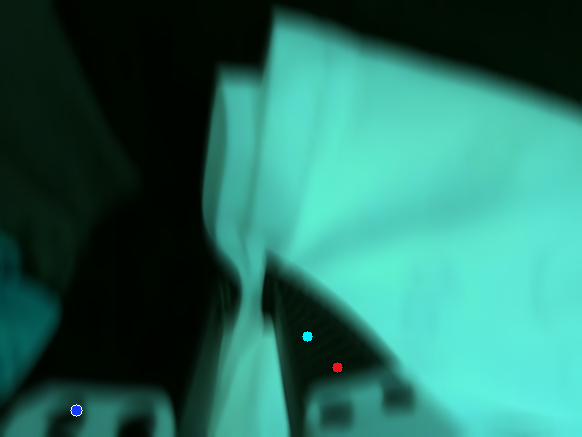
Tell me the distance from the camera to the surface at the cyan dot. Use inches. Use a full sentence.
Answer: The surface at the cyan dot appears at a camera distance of 4.1 inches.
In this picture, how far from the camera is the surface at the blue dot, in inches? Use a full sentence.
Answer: As far as I can tell, the surface at the blue dot is 2.9 inches from the camera.
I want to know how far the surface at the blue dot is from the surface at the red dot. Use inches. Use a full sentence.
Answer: In the real scene, the surface at the blue dot and the surface at the red dot are separated by 2.1 inches, point to point.
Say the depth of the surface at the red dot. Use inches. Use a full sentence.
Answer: The surface at the red dot appears at a camera distance of 3.7 inches.
